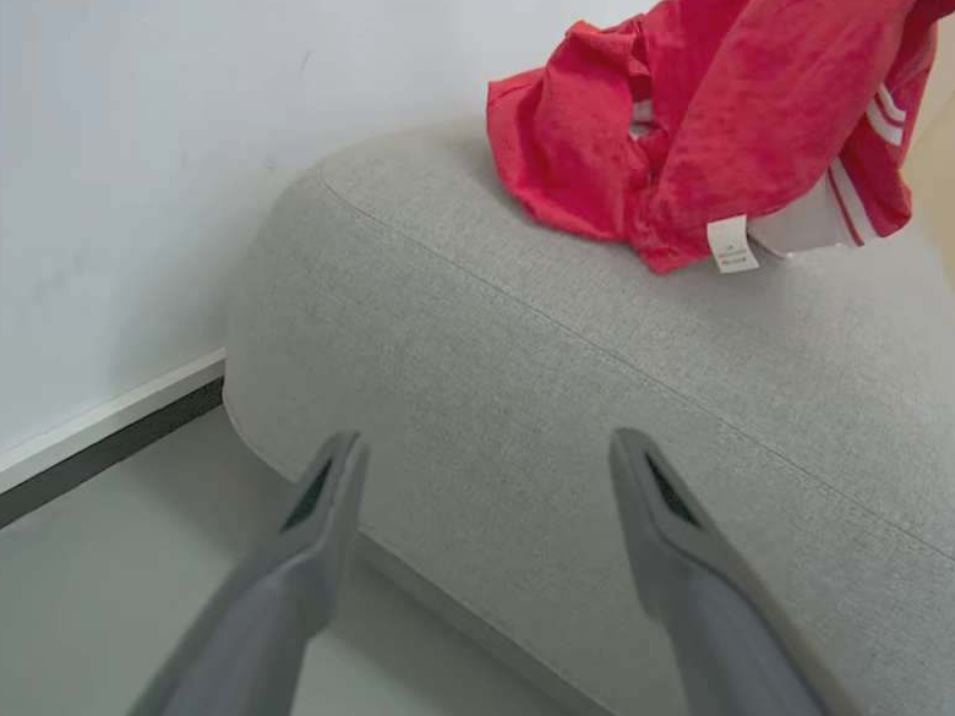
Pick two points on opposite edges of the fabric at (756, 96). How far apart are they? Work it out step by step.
True size ≈ 24.3 cm
Endpoints: (487, 133), (926, 73)
Apparent size = √((926 − 487)² + (133 − 73)²) = 443 px
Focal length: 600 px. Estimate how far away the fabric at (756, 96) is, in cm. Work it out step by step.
Distance from the camera = focal length × true size / apparent size = 600 × 24.3 / 443 = 32.9 cm
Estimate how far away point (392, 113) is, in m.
0.643
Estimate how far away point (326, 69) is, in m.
0.524
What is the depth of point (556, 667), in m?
0.419
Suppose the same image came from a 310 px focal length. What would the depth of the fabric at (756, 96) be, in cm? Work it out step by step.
Distance from the camera = focal length × true size / apparent size = 310 × 24.3 / 443 = 17.0 cm
